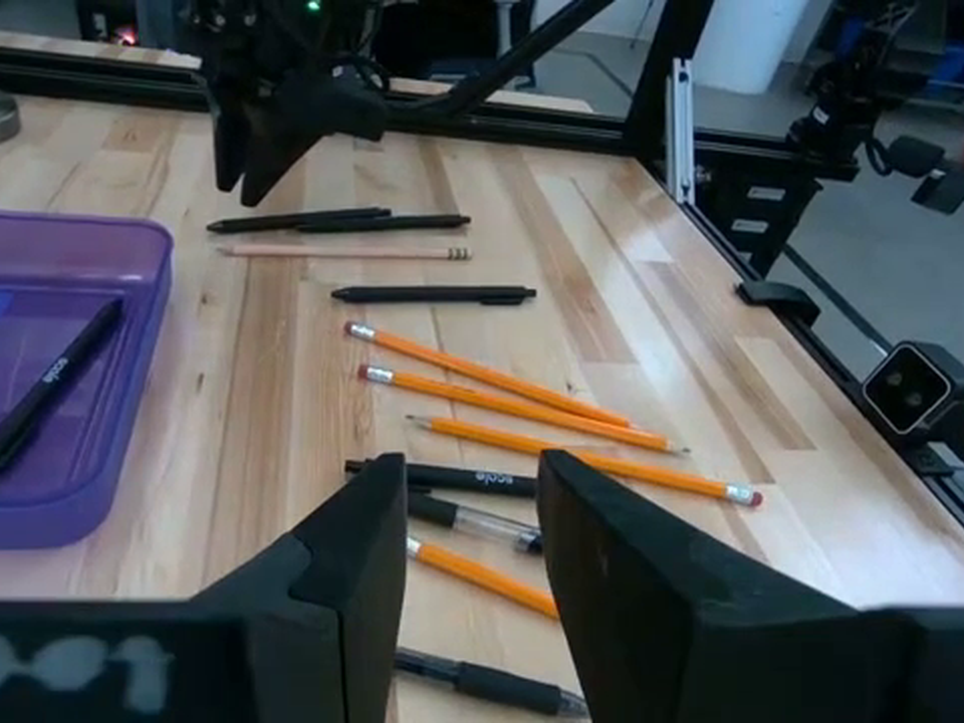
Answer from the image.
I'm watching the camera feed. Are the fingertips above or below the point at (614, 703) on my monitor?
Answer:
Above.
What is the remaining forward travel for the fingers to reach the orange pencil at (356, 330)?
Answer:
Approximately 0.286 metres.
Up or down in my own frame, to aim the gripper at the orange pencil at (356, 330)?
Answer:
Down.
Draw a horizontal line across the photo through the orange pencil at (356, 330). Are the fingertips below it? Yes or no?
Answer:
Yes.
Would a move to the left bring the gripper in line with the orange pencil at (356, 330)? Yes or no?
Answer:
Yes.
